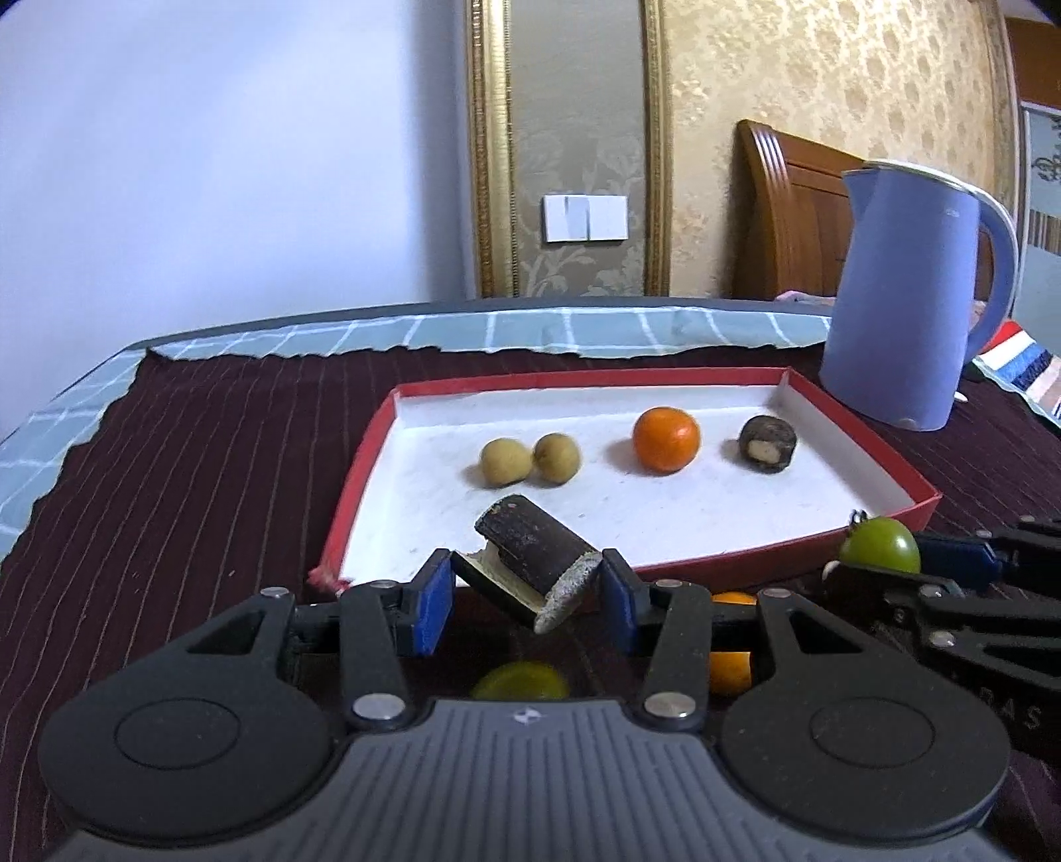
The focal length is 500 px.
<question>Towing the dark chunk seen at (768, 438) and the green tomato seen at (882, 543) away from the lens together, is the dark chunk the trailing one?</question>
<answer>No.</answer>
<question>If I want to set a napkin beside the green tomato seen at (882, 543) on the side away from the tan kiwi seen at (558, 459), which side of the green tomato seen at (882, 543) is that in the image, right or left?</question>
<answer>Right.</answer>
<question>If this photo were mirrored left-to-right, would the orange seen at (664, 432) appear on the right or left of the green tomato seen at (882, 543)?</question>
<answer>Right.</answer>
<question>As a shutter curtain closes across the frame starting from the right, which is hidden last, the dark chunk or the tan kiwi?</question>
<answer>The tan kiwi.</answer>
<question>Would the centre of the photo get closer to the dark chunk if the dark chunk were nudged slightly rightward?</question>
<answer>No.</answer>
